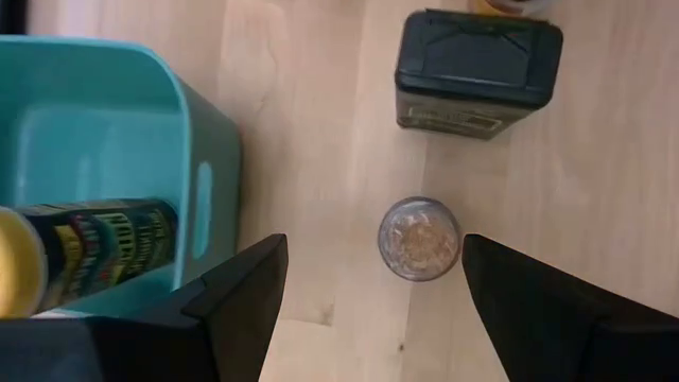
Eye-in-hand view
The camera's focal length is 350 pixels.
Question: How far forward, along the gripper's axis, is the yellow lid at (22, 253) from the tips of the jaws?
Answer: 18 millimeters.

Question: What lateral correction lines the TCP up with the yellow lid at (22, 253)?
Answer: Left: 133 millimeters.

